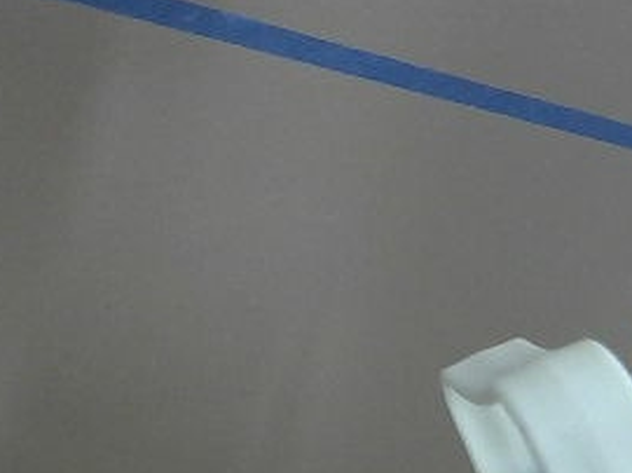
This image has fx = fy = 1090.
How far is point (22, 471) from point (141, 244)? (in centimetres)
9cm
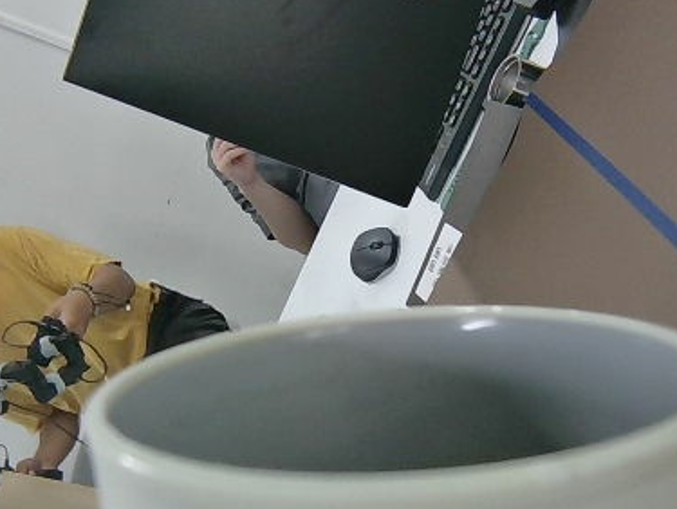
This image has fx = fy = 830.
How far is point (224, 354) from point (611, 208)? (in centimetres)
45cm
